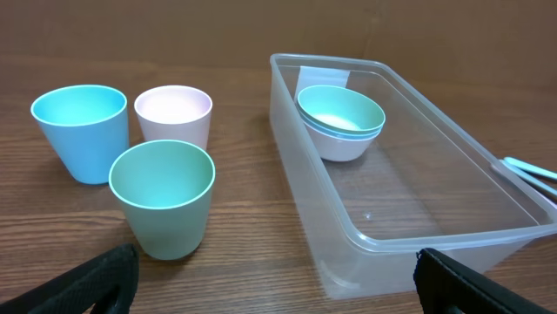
Q1. Robot self-check: advance 50 cm in gripper direction; still short of the container at pixel (426, 194)?
A1. Nope

Q2. Are my fingertips within 27 cm of the bowl at pixel (341, 109)?
A2. Nope

Q3. Please report the distance between the fingertips and the small teal cup at pixel (80, 113).
A3. Approx. 30 cm

Q4. The container at pixel (426, 194) - right of the hand or not?
A4. Yep

